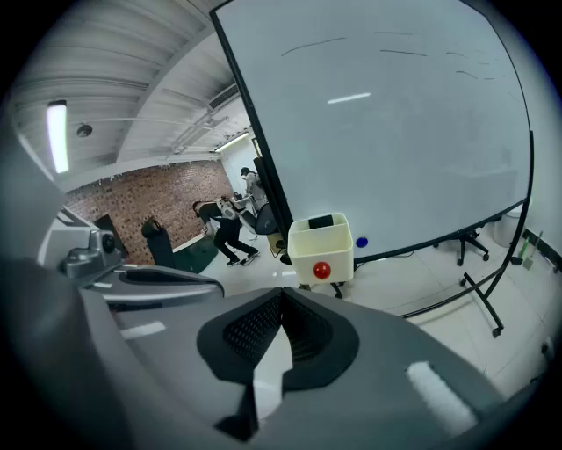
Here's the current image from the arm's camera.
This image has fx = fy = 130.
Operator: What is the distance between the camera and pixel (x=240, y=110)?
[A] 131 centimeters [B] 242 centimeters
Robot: [B]
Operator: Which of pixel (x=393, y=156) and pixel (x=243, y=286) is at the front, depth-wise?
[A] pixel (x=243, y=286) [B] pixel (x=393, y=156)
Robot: [B]
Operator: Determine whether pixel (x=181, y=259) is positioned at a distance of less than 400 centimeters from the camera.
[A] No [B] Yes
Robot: [B]
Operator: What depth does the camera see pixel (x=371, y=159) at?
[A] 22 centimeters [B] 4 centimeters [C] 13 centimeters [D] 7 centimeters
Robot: [A]
